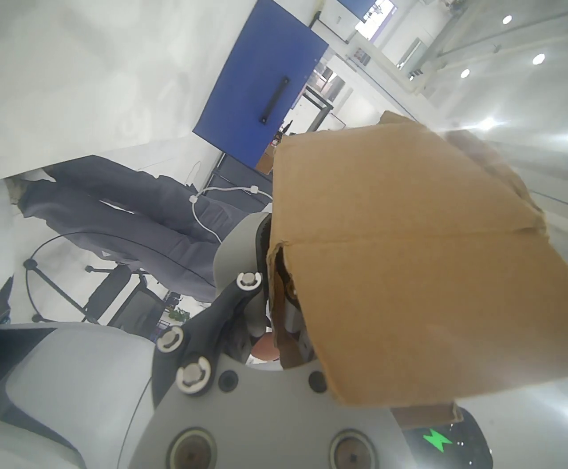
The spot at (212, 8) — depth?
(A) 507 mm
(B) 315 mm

B

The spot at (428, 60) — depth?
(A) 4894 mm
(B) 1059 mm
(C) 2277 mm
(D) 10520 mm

A

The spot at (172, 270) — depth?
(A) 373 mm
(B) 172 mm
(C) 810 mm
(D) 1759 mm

C

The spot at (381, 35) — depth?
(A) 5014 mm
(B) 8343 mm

A

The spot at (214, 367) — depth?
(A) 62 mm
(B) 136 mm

A

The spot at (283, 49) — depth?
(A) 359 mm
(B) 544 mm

B

